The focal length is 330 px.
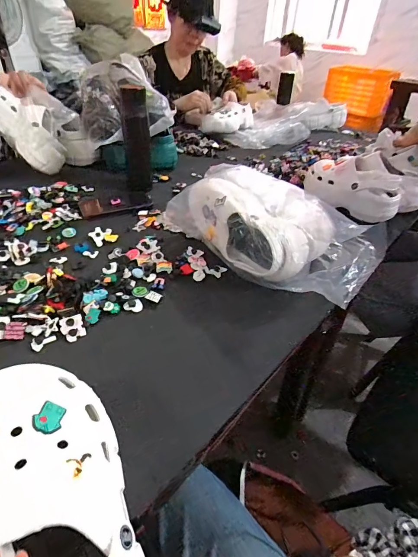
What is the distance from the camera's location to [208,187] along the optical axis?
23.43 inches

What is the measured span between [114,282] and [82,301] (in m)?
0.06

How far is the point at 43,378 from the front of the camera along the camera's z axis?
0.981ft

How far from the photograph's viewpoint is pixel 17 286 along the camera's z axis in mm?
526

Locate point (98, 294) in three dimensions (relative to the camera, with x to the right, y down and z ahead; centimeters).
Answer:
(-17.2, 2.5, 51.4)

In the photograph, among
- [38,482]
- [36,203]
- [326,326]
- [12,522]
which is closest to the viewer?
[12,522]

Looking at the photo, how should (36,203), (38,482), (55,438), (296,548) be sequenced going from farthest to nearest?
(36,203) > (296,548) > (55,438) > (38,482)

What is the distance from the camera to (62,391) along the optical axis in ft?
0.97

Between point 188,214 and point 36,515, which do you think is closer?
point 36,515

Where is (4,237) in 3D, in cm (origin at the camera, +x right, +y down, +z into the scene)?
(-39.3, -8.0, 63.6)

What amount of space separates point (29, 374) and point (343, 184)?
0.74 meters

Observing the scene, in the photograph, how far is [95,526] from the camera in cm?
23.0

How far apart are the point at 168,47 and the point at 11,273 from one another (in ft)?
3.91

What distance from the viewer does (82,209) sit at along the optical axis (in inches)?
29.15

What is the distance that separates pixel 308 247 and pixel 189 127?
2.944ft

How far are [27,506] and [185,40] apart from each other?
4.926 feet

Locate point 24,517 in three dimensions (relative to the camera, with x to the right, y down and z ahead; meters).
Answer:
(-0.120, 0.156, 0.215)

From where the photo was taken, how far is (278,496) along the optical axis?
2.028ft

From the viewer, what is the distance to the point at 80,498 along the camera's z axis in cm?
23.5

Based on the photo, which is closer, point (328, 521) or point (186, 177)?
point (328, 521)

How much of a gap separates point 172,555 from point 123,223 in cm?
58.5

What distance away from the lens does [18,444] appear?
0.25 m

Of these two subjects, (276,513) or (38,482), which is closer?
(38,482)
